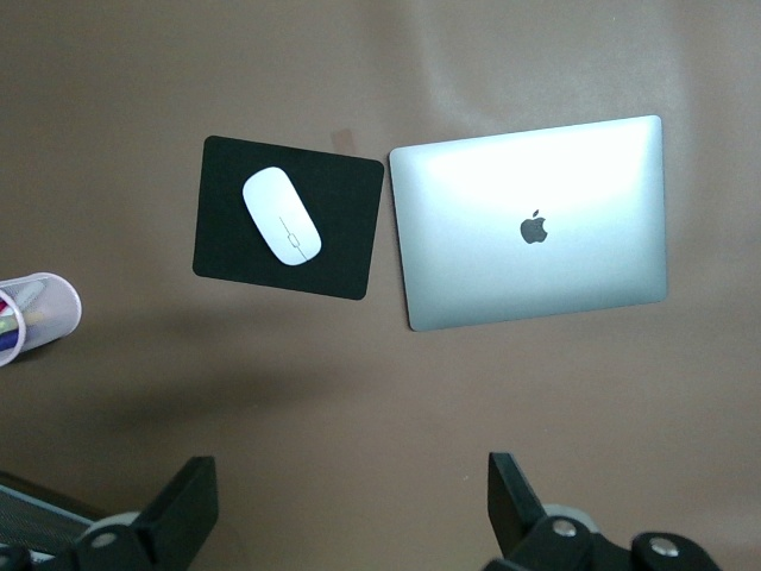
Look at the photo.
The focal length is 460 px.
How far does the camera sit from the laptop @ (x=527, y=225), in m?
0.523 meters
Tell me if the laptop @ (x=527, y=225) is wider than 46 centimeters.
nope
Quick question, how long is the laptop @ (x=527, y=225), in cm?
30.3 centimeters
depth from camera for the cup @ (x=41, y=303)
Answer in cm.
50.0 centimeters
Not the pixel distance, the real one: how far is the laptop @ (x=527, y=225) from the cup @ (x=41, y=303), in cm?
54.7 centimeters
